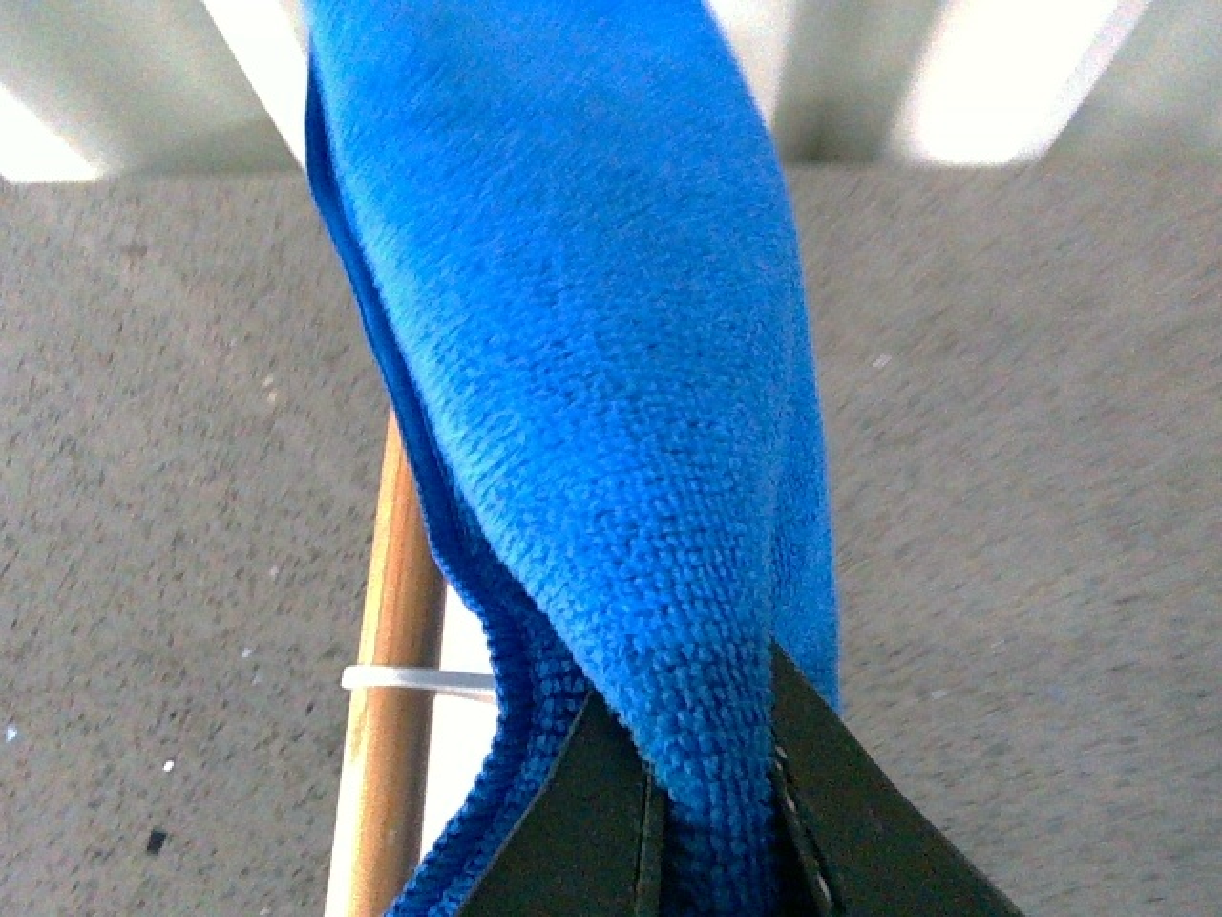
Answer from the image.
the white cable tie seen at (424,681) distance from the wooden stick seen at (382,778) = 17 mm
